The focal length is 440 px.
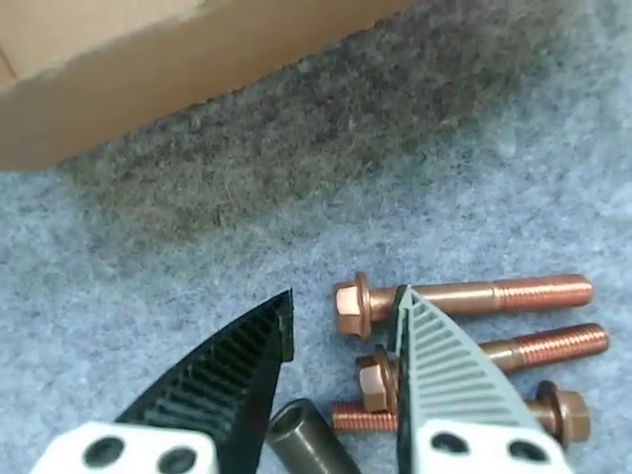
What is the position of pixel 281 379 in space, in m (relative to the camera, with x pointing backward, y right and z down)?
(-0.140, -0.011, 0.045)

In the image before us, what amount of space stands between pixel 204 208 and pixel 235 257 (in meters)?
0.02

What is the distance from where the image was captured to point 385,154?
0.416 feet

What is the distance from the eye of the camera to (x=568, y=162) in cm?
12.5

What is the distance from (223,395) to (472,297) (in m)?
0.07

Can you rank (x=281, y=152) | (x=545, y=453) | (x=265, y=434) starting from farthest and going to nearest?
1. (x=281, y=152)
2. (x=265, y=434)
3. (x=545, y=453)

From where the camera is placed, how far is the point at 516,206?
12.8cm

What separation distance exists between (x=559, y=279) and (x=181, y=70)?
0.372ft

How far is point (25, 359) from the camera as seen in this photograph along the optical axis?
0.14 metres

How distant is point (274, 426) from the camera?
0.444 ft

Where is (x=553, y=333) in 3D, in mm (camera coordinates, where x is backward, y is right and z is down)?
(-132, 70, 28)

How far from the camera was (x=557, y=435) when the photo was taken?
126 mm

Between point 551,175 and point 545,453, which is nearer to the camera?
point 545,453

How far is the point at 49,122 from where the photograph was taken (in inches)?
3.41

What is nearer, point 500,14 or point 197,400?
point 197,400

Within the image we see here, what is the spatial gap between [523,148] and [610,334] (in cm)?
6.3

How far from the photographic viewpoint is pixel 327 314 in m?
0.14

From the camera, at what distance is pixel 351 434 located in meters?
0.14

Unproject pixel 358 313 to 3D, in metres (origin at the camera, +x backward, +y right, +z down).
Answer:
(-0.125, 0.012, 0.022)

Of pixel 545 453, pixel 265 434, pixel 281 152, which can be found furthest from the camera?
pixel 281 152

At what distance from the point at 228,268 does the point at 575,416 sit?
107mm

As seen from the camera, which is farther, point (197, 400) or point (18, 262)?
point (18, 262)

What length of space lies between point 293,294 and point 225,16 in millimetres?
84
